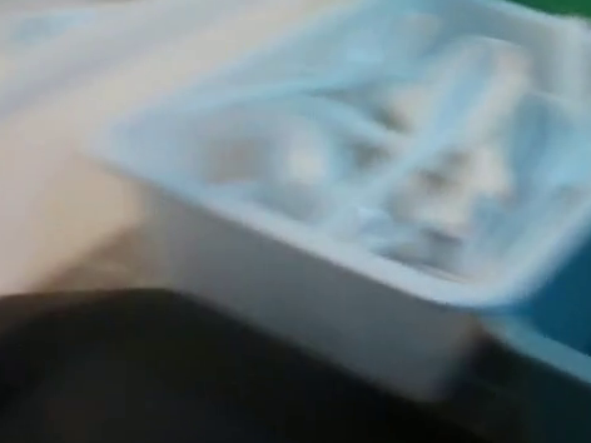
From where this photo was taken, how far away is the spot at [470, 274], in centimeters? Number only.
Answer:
49.0
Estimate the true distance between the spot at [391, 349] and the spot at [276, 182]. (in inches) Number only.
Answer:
3.8
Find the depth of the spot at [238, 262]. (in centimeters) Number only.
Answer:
50.6
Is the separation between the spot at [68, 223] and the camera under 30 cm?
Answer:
no
